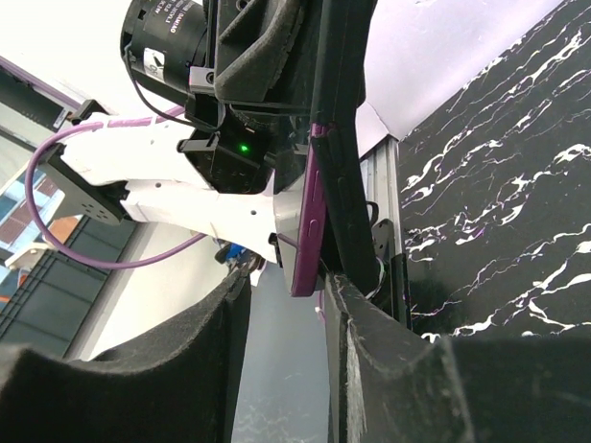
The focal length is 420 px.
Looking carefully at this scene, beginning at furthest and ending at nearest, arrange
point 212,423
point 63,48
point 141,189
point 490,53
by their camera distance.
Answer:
point 63,48
point 490,53
point 141,189
point 212,423

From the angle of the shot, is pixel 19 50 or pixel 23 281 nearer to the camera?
pixel 19 50

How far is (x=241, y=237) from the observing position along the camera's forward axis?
47.3 centimetres

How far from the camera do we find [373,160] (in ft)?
2.37

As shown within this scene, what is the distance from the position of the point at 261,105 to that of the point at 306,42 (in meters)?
0.07

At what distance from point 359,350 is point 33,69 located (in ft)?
2.62

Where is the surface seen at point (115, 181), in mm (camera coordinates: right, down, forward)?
(-193, -43, 452)

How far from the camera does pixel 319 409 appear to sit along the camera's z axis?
19.25 inches

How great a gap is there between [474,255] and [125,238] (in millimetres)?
2345

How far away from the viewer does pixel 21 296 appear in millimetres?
1998

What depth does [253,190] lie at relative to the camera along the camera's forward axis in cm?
34.4

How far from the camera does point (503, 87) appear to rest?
51.8 cm

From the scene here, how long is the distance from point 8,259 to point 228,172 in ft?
8.45

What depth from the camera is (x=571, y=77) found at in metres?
0.43

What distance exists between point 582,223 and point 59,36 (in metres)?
0.73

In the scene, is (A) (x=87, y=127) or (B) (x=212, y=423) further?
(A) (x=87, y=127)

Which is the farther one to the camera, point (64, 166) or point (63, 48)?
point (63, 48)

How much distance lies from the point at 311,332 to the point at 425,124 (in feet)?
1.18

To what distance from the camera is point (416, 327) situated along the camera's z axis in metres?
0.43

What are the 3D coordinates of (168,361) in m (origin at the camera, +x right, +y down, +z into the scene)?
(-0.021, 0.023, 0.068)

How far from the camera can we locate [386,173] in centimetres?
65.8

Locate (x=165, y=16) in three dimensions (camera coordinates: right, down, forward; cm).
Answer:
(-7.7, -12.1, 25.0)

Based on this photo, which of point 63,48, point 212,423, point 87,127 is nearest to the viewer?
point 212,423
